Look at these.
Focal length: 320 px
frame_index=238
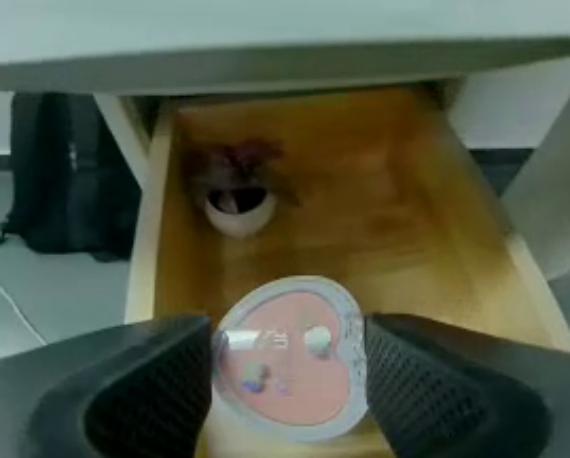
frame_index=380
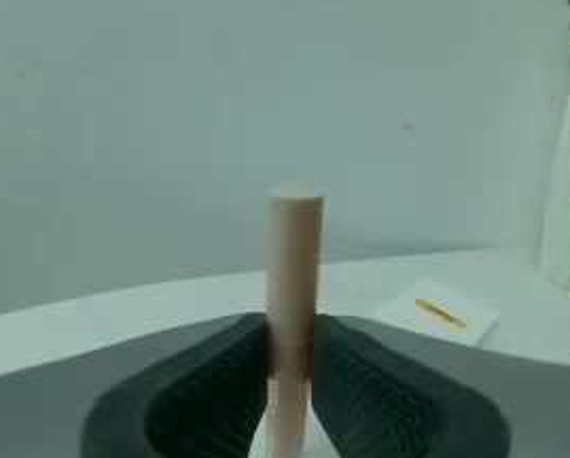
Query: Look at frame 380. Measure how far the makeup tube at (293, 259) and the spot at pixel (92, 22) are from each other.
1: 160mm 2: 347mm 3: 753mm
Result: 2
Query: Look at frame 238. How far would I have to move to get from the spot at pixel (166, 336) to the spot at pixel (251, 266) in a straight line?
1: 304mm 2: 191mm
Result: 2
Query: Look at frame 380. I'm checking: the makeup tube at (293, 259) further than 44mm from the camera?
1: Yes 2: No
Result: 1
